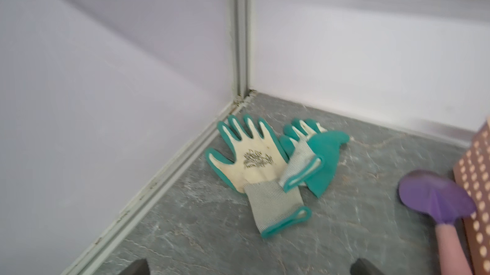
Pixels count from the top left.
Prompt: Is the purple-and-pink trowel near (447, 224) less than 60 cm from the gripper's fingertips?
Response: yes

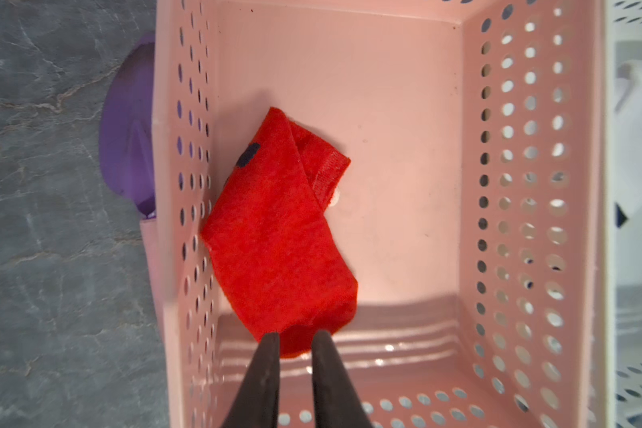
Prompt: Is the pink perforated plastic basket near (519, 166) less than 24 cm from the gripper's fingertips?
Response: yes

